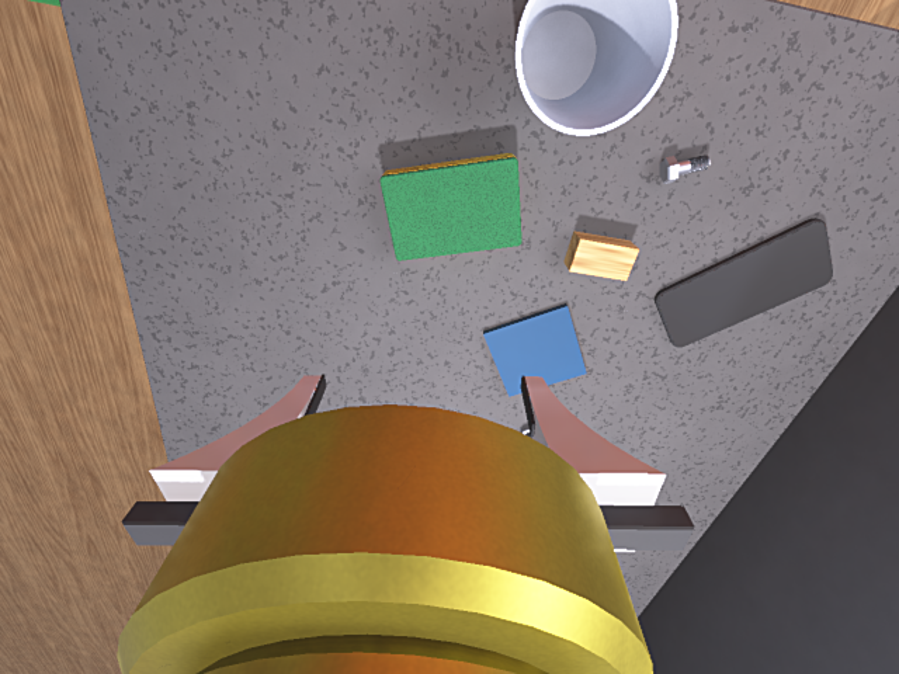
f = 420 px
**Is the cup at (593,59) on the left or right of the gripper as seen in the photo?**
right

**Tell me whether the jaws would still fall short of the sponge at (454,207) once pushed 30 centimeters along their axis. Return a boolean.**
False

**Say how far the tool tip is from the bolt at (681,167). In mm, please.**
328

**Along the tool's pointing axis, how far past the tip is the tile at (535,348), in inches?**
10.4

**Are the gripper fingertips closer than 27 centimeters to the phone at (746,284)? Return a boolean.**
False

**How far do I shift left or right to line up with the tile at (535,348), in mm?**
98 right

